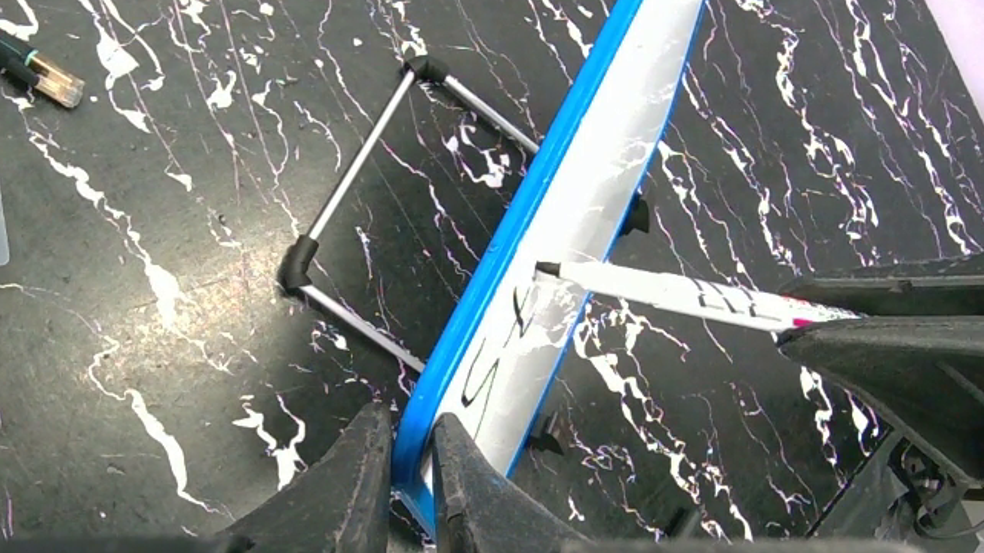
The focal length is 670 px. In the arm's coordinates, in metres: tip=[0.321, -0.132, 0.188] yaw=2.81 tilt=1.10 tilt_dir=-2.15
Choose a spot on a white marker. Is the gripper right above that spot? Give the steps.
White marker: at (722, 304)
Going straight down, the gripper lands at: (252, 436)
Offset right in the image ≈ 0.087 m
Offset up in the image ≈ 0.032 m
Image right, in the arm's axes = (cos(yaw), sin(yaw)) = (cos(2.81), sin(2.81)) = (-0.946, 0.326)
Image up, in the arm's axes = (-sin(yaw), cos(yaw)) = (-0.326, -0.946)
Move = offset right × image right + offset up × image up = 0.087 × (-0.946, 0.326) + 0.032 × (-0.326, -0.946) = (-0.093, -0.002) m
Target = tip + move = (0.321, -0.132) + (-0.093, -0.002) = (0.228, -0.134) m
Length of the move = √((-0.093)² + (-0.002)²) = 0.093 m
Lined up (within 0.02 m)? 0.093 ≥ 0.02, so no
